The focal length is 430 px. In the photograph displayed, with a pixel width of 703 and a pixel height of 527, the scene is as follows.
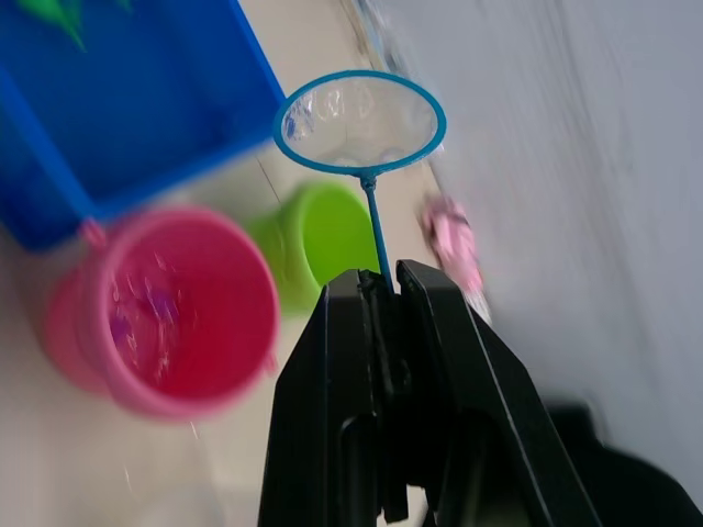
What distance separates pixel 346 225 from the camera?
36.0 centimetres

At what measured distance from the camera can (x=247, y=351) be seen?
25.2cm

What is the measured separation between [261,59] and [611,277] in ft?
2.08

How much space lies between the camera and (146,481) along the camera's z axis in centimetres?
24.4

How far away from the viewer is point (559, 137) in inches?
24.43

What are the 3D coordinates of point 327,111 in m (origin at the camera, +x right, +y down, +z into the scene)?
(-0.012, -0.069, 0.198)

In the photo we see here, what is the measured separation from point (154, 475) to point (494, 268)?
649mm

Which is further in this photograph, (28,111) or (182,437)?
(182,437)

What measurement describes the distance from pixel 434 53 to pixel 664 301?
521mm

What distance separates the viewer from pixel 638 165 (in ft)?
1.94

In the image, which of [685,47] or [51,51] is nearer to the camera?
[51,51]

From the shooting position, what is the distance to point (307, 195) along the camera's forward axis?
0.31 metres

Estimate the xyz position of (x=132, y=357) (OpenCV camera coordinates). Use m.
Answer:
(-0.127, 0.056, 0.246)

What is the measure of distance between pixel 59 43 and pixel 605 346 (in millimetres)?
857

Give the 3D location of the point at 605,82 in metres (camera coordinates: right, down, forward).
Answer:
(0.330, -0.233, 0.556)

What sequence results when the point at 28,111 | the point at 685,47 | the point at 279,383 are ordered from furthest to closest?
the point at 685,47, the point at 28,111, the point at 279,383

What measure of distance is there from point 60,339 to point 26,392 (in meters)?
0.03

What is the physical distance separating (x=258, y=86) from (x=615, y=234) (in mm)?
583

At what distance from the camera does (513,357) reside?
6.3 cm

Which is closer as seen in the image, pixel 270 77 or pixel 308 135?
pixel 308 135

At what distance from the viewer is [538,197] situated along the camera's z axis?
67.3 cm

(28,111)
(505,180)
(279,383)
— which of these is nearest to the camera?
(279,383)

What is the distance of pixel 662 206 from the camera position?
60.1cm
